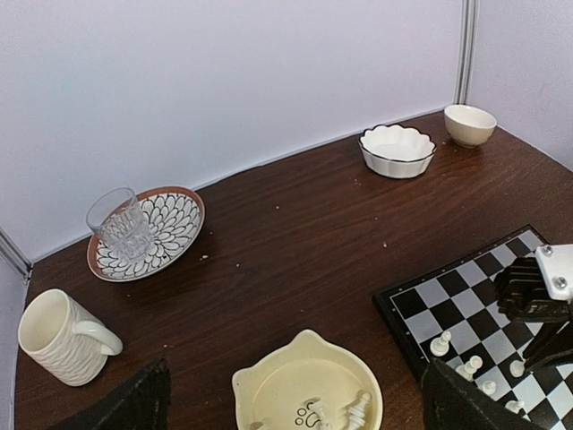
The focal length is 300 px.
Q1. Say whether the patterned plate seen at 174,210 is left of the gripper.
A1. Yes.

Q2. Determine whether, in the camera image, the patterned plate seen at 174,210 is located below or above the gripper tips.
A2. Above.

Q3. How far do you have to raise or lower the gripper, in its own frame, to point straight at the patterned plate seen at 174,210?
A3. Down: 9.2 cm.

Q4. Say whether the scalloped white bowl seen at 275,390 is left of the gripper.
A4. Yes.

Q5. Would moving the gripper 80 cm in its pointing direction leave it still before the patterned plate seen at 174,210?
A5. No.

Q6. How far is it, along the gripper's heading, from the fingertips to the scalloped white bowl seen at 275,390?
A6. Approximately 11.0 cm.

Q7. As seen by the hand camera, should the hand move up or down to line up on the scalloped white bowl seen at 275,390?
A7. Down.

